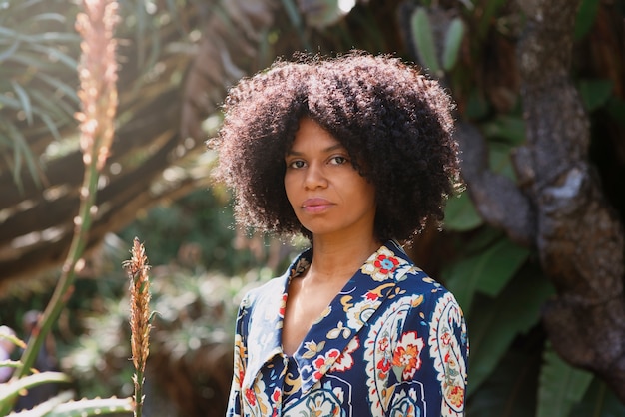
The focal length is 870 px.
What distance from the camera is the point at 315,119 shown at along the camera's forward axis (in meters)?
1.80

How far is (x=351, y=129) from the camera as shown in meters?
1.77

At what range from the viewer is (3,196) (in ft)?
15.9

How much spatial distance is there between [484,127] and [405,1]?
28.8 inches

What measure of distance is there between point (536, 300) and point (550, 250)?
117 centimetres

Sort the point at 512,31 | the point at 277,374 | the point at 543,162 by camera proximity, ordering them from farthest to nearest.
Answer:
the point at 512,31 > the point at 543,162 > the point at 277,374

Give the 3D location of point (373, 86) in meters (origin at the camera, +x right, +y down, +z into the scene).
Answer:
(0.13, -0.26, 1.84)

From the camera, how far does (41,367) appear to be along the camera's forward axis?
20.1 feet

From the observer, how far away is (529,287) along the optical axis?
418cm

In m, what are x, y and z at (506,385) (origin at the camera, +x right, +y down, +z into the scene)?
(0.96, 0.87, 4.31)

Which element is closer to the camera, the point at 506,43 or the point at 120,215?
the point at 506,43

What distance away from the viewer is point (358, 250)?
185 cm

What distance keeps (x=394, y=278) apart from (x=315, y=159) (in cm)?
29

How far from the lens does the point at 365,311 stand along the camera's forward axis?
5.48 ft

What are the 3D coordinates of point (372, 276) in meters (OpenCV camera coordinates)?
(0.12, 0.14, 1.74)

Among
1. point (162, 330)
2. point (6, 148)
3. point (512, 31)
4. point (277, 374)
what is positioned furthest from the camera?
point (162, 330)

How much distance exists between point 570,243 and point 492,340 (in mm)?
1235

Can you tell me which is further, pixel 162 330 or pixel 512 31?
pixel 162 330

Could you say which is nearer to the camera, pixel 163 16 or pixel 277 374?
pixel 277 374

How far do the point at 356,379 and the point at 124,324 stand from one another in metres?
6.49

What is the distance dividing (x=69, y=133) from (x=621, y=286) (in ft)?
10.1

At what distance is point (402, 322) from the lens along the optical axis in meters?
1.63

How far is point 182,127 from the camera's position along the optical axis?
4625mm
